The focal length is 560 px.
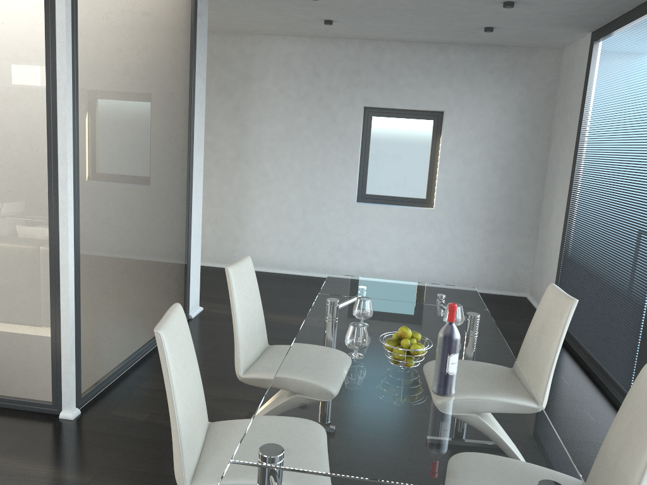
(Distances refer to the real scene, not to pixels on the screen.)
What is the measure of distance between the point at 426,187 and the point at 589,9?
2.66 metres

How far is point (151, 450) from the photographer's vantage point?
2.81 meters

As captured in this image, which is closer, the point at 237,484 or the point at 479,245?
the point at 237,484

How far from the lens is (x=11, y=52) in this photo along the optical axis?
9.11ft

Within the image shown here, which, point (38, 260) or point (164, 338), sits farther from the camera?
point (38, 260)

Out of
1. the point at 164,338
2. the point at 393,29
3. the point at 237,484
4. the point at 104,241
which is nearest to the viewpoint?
the point at 237,484

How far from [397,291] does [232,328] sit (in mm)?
1842

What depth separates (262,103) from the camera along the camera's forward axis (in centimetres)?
639

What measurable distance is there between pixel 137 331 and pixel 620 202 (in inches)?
139

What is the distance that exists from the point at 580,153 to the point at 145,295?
3883 mm

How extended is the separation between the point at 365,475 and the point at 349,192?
5.12 m

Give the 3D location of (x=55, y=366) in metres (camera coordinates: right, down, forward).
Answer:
(-1.45, 0.67, 3.04)

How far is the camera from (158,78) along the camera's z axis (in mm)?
3809

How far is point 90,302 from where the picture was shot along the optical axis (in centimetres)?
318

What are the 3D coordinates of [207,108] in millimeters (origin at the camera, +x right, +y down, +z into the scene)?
(-1340, -1545, 6478)

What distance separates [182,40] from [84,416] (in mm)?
2706

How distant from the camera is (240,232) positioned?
6.68 meters

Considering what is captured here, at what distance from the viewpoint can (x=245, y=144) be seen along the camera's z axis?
6.49m

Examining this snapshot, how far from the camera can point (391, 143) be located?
6.49 m

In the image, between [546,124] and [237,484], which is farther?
[546,124]

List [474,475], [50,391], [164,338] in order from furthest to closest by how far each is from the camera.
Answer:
[50,391] → [164,338] → [474,475]

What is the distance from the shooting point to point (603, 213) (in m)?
4.34

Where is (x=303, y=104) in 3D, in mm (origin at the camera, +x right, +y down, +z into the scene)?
(-225, -1560, 6330)
